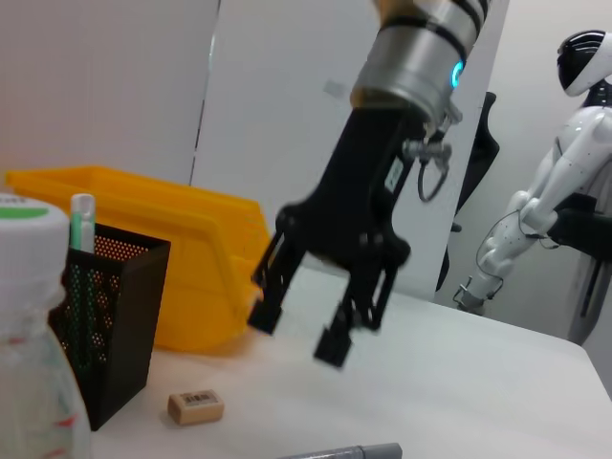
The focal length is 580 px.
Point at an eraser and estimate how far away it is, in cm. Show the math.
Position in the image: (196, 405)
Edges: (167, 411), (224, 404)
Apparent size = √((224 - 167)² + (411 - 404)²) = 57 px
Actual size ≈ 3.8 cm
Depth = focal length × actual size / apparent size = 580 × 3.8 / 57 = 38.7 cm
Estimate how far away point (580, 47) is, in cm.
185.7
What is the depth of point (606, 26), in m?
2.181
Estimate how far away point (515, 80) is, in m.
2.279
